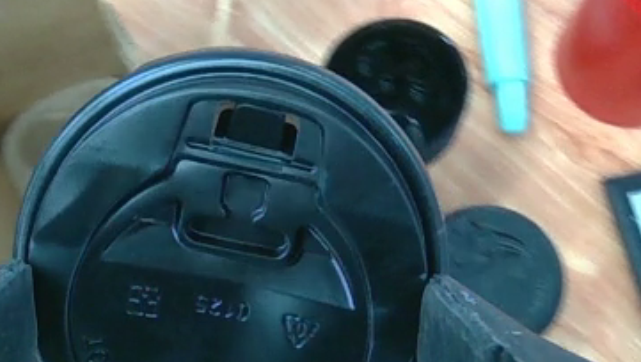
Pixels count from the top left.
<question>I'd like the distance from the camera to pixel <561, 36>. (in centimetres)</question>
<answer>Somewhere near 59.0 cm.</answer>
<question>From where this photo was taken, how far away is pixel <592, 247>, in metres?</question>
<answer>About 0.556 m.</answer>
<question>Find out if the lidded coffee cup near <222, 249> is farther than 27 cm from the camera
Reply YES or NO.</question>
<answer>NO</answer>
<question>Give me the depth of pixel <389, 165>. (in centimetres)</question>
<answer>Its depth is about 14.8 cm.</answer>
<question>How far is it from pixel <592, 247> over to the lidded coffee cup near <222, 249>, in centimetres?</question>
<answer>They're about 46.5 cm apart.</answer>
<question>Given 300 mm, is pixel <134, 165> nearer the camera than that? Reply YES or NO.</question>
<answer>YES</answer>
